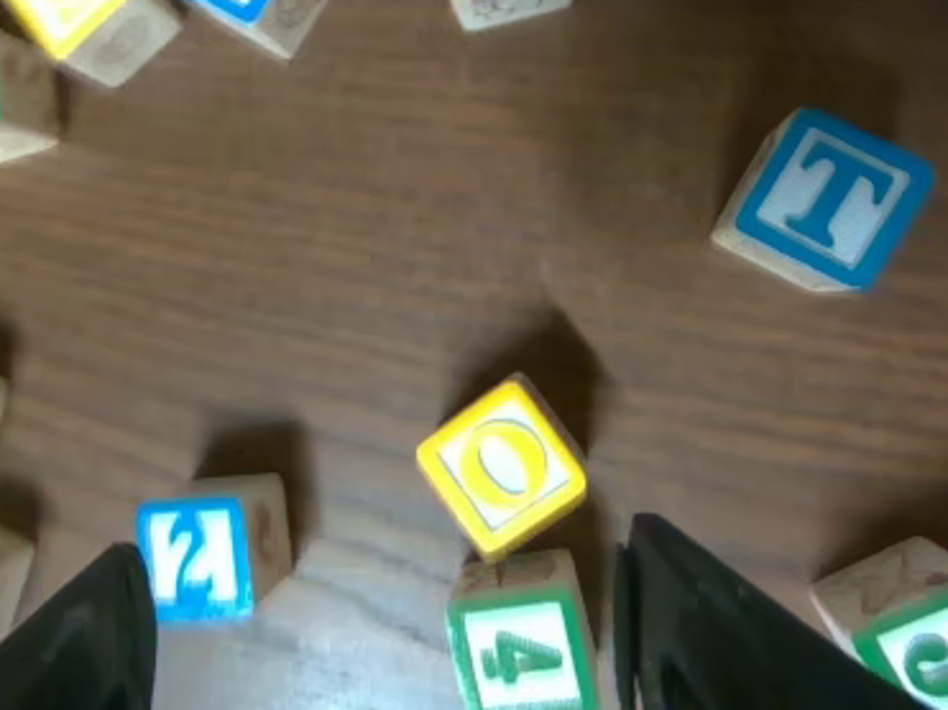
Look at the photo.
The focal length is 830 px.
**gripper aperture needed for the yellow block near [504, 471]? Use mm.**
About 31 mm.

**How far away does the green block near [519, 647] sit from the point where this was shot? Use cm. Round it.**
The camera is 19 cm from the green block near [519, 647].

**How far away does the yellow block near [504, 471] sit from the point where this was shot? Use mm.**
It's about 190 mm away.

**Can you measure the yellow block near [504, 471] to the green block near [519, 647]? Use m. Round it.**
It comes to 0.04 m.

